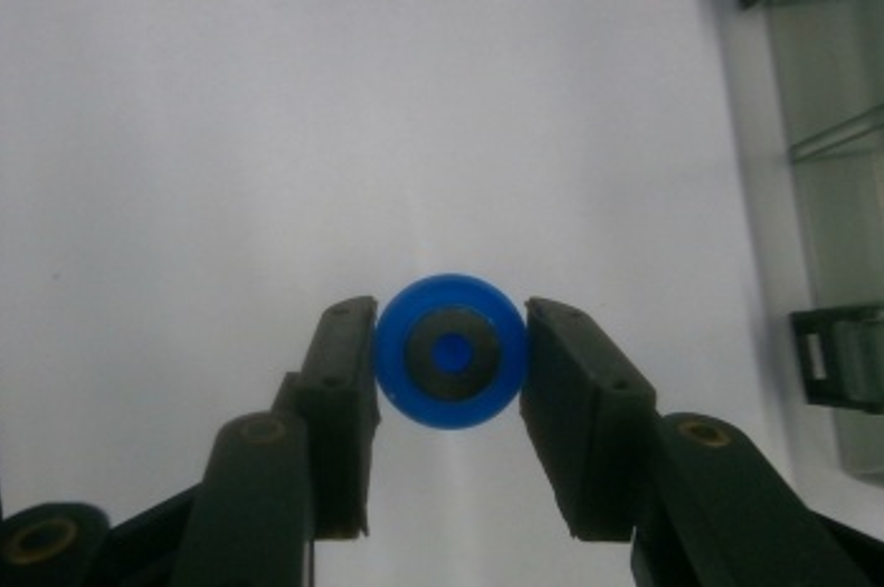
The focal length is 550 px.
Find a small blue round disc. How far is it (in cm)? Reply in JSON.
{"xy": [454, 294], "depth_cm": 8.5}
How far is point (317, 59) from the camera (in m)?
0.151
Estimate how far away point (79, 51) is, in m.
0.145
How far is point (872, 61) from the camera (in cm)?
12.9
